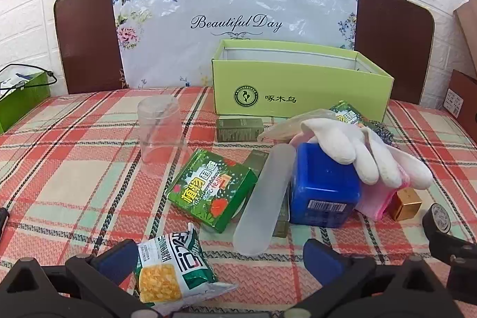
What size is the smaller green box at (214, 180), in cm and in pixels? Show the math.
True size ≈ 6.1 cm
Opposite edges: (191, 215), (229, 159)
Size in pixels = √((229 - 191)² + (215 - 159)²) = 68 px
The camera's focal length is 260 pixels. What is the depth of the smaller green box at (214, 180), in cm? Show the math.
Distance = focal length × true size / size in pixels = 260 × 6.1 / 68 = 23.3 cm
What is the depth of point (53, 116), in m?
0.433
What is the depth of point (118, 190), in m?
0.270
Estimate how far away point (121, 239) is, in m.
0.219
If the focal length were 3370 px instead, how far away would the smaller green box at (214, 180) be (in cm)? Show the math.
Distance = focal length × true size / size in pixels = 3370 × 6.1 / 68 = 302.3 cm
